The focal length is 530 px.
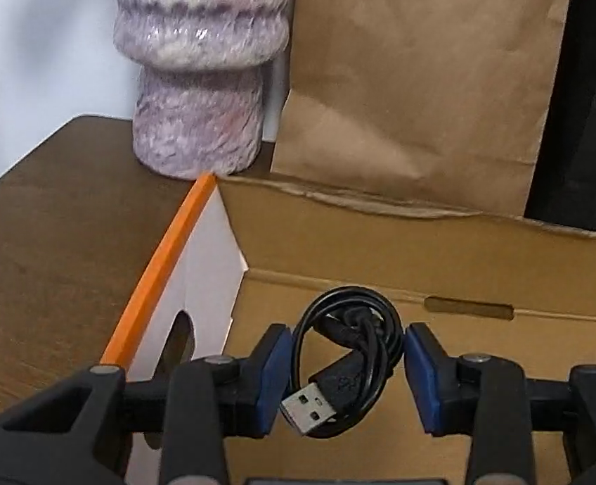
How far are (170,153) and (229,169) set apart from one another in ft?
0.161

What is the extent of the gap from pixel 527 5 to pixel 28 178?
406 millimetres

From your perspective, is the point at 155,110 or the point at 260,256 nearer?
the point at 260,256

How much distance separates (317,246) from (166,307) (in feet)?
0.369

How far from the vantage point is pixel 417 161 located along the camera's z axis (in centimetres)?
38.8

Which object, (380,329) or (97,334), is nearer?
(380,329)

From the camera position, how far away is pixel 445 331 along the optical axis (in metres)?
0.297

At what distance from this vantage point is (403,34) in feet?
1.153

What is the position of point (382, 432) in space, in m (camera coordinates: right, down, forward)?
(0.039, 0.092, 0.240)

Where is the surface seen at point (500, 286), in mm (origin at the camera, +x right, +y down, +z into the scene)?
(123, 28, 303)

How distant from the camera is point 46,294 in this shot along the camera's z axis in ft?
0.951

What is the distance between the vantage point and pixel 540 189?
15.06 inches

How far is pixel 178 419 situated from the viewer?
0.080 meters

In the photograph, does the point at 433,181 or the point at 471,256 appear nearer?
the point at 471,256

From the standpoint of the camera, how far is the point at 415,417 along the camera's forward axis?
24.7 cm

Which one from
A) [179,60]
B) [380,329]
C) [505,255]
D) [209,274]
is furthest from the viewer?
[179,60]

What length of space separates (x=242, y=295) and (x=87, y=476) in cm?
24.4

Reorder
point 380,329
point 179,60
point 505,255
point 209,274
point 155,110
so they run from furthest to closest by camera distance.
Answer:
point 155,110, point 179,60, point 505,255, point 209,274, point 380,329

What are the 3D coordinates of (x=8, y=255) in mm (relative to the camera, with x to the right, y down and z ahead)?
(-194, 11, 313)

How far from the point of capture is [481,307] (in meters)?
0.309

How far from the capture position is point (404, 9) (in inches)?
13.51

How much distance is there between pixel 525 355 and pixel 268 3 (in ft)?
0.929

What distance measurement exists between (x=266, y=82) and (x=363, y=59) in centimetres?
9.5
